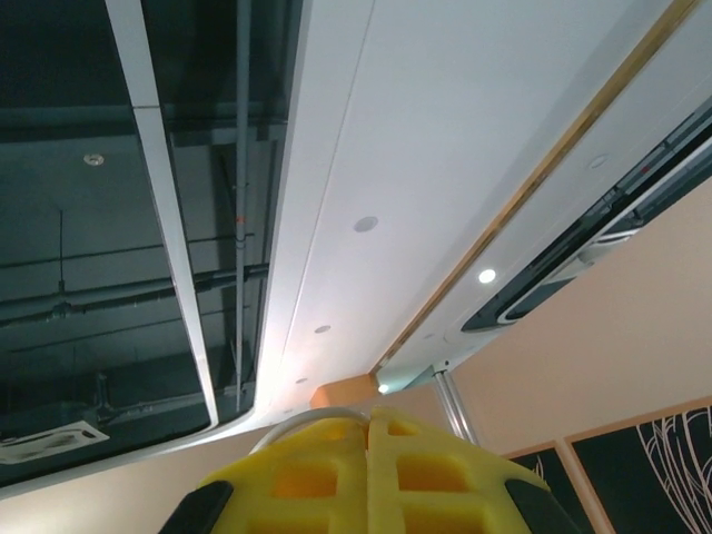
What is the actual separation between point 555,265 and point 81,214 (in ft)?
12.499

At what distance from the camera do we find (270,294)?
2.824 meters

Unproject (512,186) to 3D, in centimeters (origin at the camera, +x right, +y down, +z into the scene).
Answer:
(94.5, -51.5, 264.4)

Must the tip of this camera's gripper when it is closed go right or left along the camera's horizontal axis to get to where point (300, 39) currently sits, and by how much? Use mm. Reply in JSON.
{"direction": "left", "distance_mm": 177}

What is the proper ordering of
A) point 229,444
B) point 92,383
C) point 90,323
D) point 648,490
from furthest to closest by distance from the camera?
point 92,383 → point 90,323 → point 229,444 → point 648,490

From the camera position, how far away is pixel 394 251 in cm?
286.9

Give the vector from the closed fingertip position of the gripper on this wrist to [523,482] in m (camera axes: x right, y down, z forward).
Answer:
(0.023, -0.003, -0.028)

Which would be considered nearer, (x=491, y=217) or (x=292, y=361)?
(x=491, y=217)

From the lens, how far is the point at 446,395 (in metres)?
0.981

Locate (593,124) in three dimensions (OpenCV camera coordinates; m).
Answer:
(1.210, -0.751, 2.216)

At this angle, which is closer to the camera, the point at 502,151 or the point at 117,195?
the point at 502,151

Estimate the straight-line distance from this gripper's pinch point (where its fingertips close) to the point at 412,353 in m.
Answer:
4.974

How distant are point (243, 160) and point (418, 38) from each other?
878mm

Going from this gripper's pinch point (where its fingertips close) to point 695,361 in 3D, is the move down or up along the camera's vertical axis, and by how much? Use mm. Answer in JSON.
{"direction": "down", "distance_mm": 68}

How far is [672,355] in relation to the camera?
52.3cm

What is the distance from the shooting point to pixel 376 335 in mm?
4246

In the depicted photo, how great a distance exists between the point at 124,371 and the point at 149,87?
13.795ft

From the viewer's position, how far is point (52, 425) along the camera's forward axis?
3.809 m

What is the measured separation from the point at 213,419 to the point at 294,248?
10.389 ft

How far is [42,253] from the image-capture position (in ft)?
9.774

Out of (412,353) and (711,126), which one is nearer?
(711,126)

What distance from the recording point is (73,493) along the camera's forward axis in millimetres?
739

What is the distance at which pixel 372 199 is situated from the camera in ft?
7.488

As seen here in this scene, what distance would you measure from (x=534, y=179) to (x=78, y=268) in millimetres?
3242

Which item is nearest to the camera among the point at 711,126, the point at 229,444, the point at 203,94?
the point at 229,444

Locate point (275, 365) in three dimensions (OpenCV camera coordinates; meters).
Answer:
(-0.742, 0.866, 4.059)

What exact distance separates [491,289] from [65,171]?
3.367 meters
